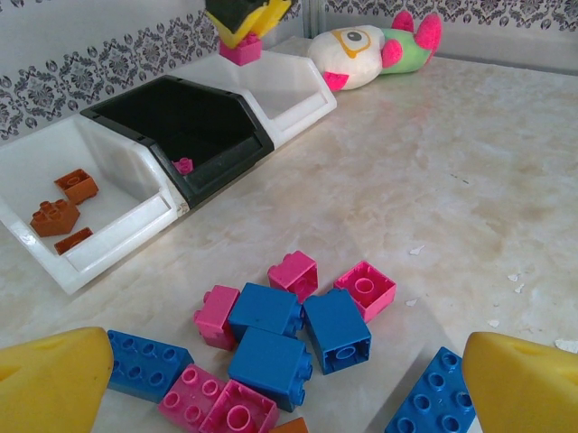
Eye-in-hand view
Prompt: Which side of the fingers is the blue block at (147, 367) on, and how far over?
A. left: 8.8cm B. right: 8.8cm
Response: A

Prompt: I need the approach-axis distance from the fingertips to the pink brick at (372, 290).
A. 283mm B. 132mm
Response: B

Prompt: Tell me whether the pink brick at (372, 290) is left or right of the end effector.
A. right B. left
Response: A

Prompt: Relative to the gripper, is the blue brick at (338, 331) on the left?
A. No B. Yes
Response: A

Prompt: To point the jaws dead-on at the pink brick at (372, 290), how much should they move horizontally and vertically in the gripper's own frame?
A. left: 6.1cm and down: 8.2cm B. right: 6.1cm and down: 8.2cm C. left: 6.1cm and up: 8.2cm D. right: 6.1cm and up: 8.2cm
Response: B

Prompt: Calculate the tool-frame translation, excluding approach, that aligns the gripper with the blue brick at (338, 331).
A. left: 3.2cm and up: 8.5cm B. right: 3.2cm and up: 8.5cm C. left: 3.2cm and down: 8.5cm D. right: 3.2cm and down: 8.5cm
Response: D

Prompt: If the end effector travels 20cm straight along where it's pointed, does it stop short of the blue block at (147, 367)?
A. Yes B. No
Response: B

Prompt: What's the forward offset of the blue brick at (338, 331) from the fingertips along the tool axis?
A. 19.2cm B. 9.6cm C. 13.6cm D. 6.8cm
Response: B

